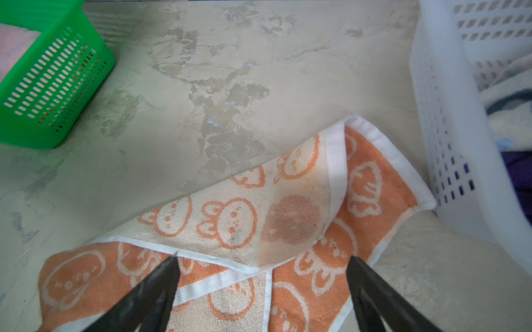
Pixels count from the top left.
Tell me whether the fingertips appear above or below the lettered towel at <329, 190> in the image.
below
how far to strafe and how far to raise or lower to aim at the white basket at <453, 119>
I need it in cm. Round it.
11 to the right; 6 up
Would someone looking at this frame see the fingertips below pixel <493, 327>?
no
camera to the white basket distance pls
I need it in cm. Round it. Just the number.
10
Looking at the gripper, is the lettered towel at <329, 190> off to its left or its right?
right
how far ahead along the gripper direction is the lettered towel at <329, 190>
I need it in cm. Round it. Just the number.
9
